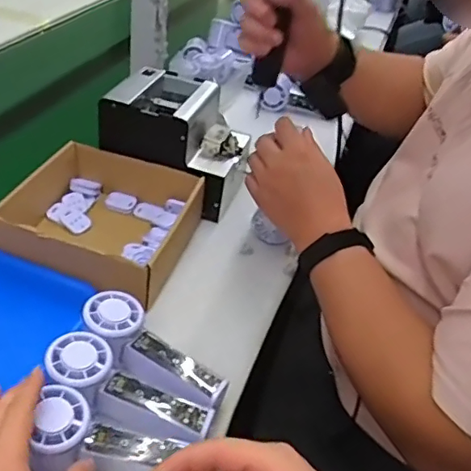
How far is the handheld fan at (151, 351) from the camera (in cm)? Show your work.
Edge pixels: (91, 297), (216, 409)
Physical size ≈ 16.0 cm
Apparent size = √((216 - 91)² + (409 - 297)²) = 168 px
Focal length ≈ 530 px
Distance from the camera = focal length · physical size / apparent size = 530 · 16.0 / 168 = 50.5 cm
